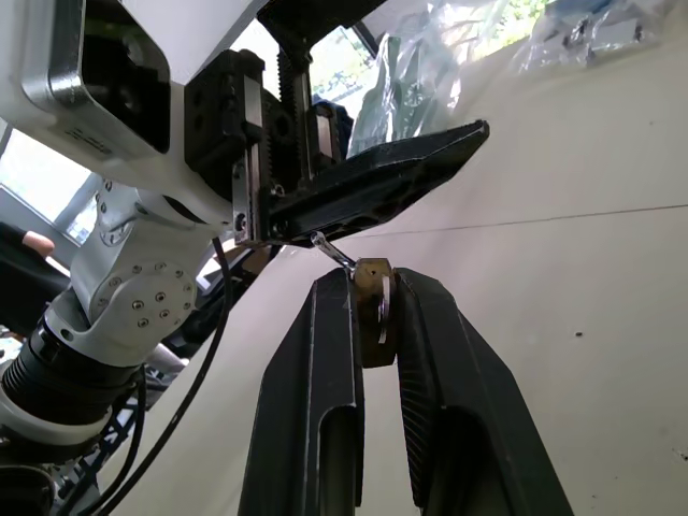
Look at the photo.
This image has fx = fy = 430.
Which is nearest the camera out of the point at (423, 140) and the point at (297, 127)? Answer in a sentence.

From the camera's viewpoint, the closer of the point at (423, 140) and the point at (297, 127) is the point at (423, 140).

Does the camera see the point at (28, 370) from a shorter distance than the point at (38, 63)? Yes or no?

no

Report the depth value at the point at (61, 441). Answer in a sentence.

From where the picture was taken, the point at (61, 441) is about 213 mm away.

